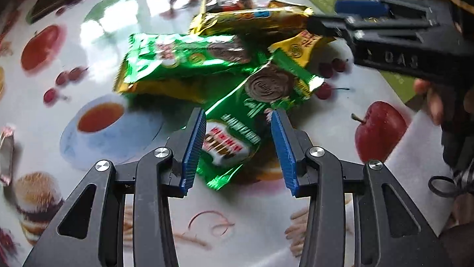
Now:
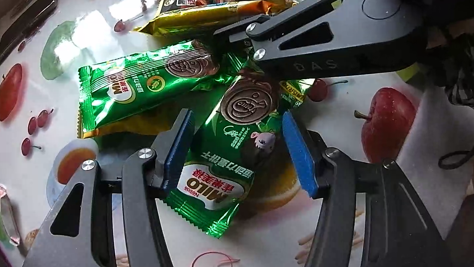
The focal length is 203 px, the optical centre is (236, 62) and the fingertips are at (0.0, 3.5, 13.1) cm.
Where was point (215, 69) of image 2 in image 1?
[247, 60]
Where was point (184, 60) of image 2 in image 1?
[223, 48]
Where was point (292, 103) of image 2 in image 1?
[301, 96]
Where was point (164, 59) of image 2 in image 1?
[207, 43]
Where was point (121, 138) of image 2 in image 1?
[152, 100]
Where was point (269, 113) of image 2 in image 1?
[282, 97]
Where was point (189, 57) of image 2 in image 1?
[227, 47]
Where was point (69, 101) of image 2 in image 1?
[105, 63]
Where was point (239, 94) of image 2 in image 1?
[262, 78]
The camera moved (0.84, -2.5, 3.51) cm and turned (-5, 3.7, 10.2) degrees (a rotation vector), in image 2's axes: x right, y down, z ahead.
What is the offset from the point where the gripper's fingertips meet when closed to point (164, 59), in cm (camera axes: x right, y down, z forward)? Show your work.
Match in image 1: (207, 43)
Lens distortion: small
With the camera's turn undone = (207, 43) rotated by (5, -3.7, -10.2) degrees = (189, 31)
Disparity in y = 31 - 59 = -28 px
Pixels from centre = 31 - 62 = -31 px
Depth = (focal length × move down - pixels from centre × move ahead) / disparity = (203 × (-2.5) - (-31) × 3.51) / (-28) = (-507.5 - (-108.81)) / (-28) = -398.69 / (-28) = 14.2 cm
Right of the camera ≈ -5.3 cm
Down from the camera ≈ -0.3 cm
From the fingertips = (right, down, depth) - fingertips = (-5.3, -0.3, 14.2) - (0.0, 3.5, 13.1) = (-5.3, -3.8, 1.1) cm
If I closed now, would that point be between the fingertips? no
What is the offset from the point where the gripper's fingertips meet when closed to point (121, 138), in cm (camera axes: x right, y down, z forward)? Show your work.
Match in image 1: (152, 100)
Lens distortion: too large to triangulate
Depth ≈ 12.5 cm
Right of the camera ≈ -8.6 cm
Down from the camera ≈ 5.6 cm
From the fingertips = (right, down, depth) - fingertips = (-8.6, 5.6, 12.5) - (0.0, 3.5, 13.1) = (-8.6, 2.1, -0.6) cm
If I closed now, would that point be between the fingertips? no
